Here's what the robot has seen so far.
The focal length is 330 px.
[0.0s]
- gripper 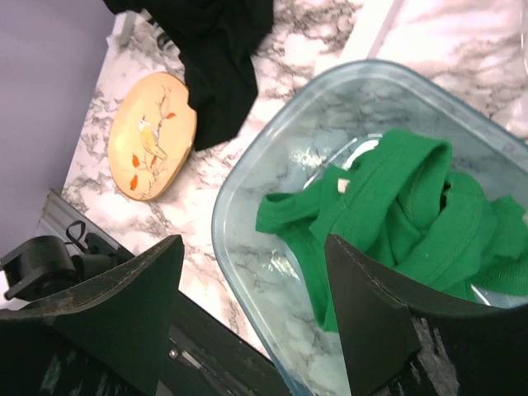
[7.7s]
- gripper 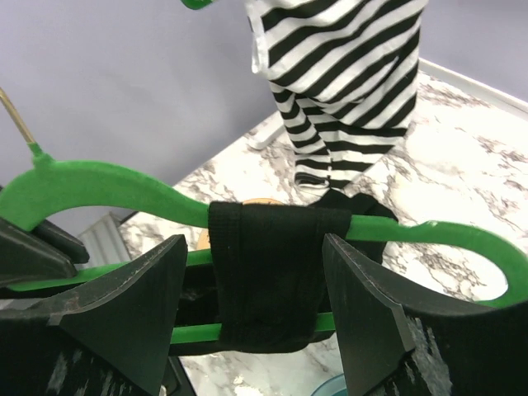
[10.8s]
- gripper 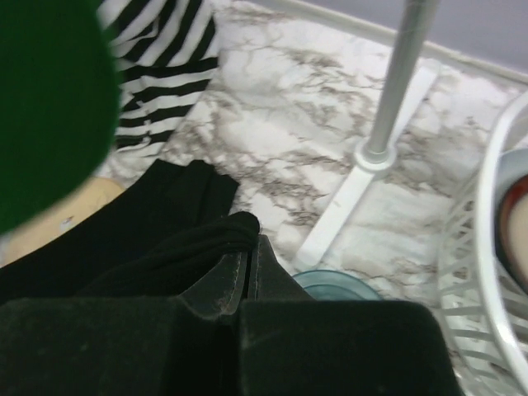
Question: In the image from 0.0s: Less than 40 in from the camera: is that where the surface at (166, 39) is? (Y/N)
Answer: Y

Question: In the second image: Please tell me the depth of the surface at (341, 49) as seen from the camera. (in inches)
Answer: 18.8

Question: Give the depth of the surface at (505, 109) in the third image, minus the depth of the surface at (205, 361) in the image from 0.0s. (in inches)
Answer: -5.2

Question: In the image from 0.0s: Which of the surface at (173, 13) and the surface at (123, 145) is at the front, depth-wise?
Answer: surface at (173, 13)

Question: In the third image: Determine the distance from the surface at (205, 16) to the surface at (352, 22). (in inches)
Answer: 10.0

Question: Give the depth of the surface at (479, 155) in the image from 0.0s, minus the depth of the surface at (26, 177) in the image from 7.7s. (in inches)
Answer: 5.3

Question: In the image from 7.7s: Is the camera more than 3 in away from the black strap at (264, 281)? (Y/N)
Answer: Y

